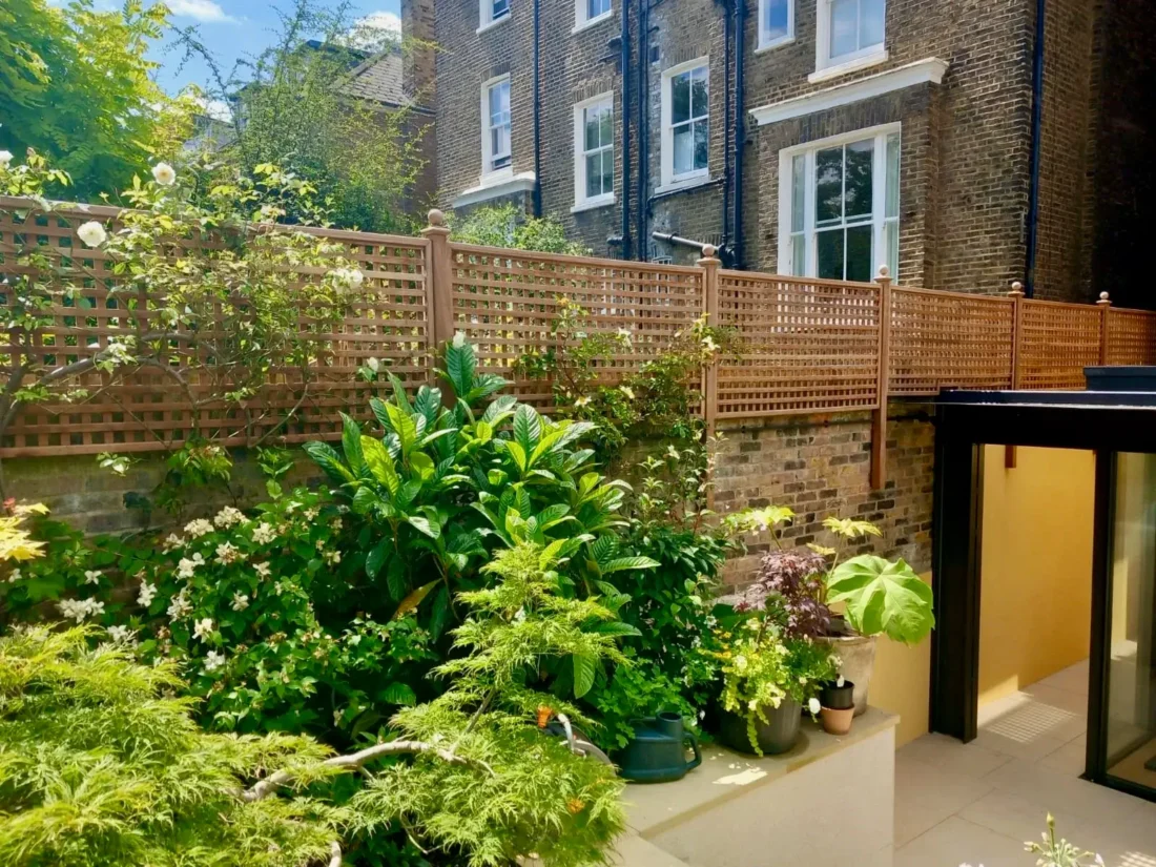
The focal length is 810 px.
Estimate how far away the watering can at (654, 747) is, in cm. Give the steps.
Endpoints: (618, 756), (701, 756)
Real size: about 34.6 cm
Apparent size = 701 - 618 = 83 px
Distance from the camera = focal length * real size / apparent size = 810 * 34.6 / 83 = 337.7 cm
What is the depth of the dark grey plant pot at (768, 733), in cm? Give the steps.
Endpoints: (719, 737), (801, 721)
Real size: about 38.0 cm
Apparent size = sqrt((801 - 719)^2 + (737 - 721)^2) = 84 px
Distance from the camera = focal length * real size / apparent size = 810 * 38.0 / 84 = 366.4 cm
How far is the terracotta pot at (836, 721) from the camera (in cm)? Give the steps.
Endpoints: (819, 720), (852, 720)
Real size: about 16.3 cm
Apparent size = 852 - 819 = 33 px
Distance from the camera = focal length * real size / apparent size = 810 * 16.3 / 33 = 400.1 cm
